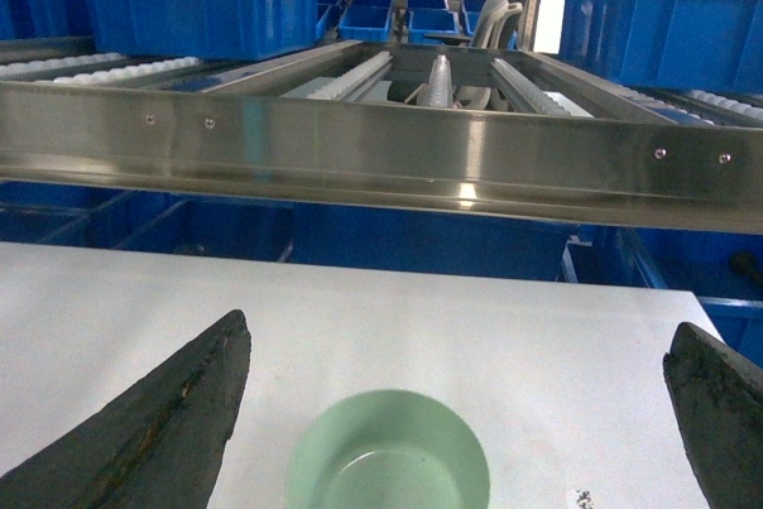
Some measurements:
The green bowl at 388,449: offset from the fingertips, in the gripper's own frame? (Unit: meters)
left: 0.029 m, then down: 0.245 m, then forward: 0.148 m
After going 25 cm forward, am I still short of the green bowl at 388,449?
no
